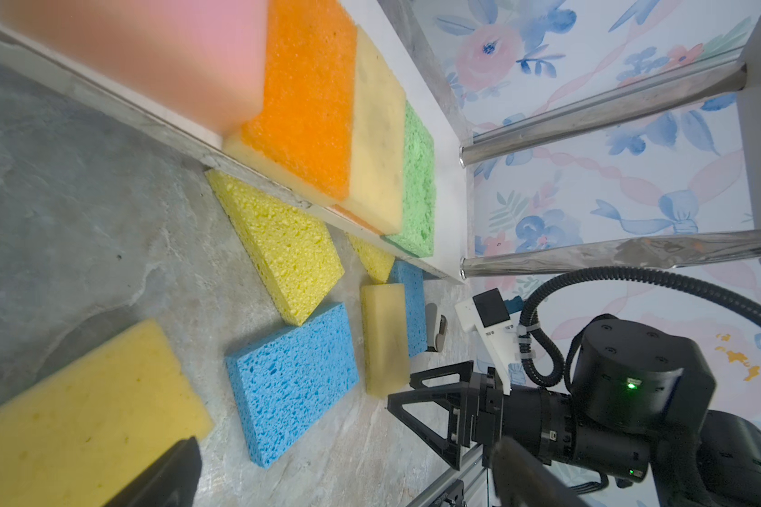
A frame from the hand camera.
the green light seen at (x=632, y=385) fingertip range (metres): 0.227
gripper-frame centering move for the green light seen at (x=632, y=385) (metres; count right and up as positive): [0.196, -0.067]
